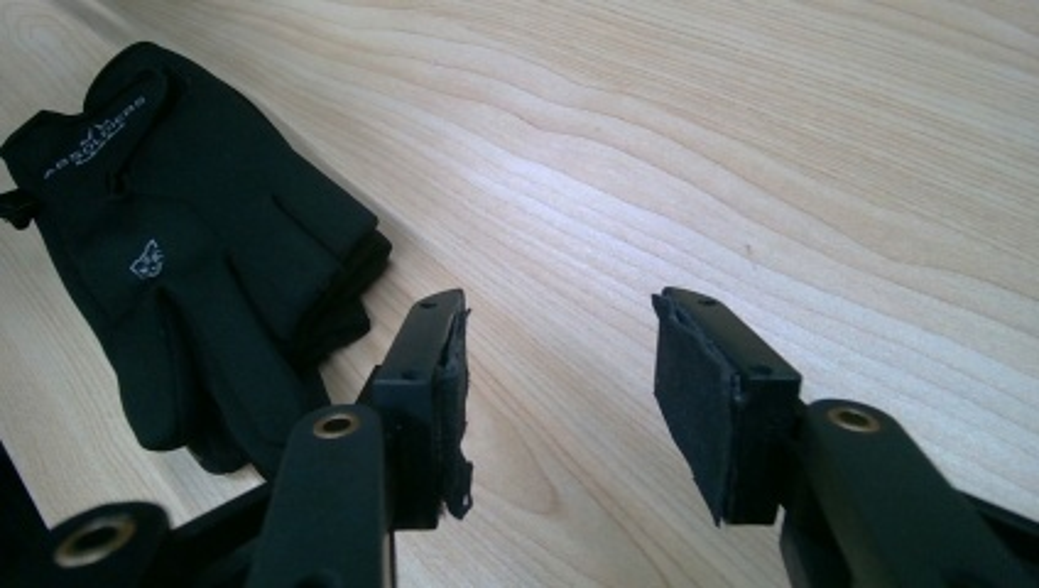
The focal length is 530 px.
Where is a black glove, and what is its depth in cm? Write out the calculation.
Pixel: (219, 251)
Edges: (104, 346), (287, 145)
Apparent size = sqrt((287 - 104)^2 + (346 - 145)^2) = 272 px
Real size ≈ 9.6 cm
Depth = focal length * real size / apparent size = 530 * 9.6 / 272 = 18.7 cm
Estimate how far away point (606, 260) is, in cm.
18.5
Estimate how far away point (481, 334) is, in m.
0.18
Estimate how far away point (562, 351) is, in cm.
17.3
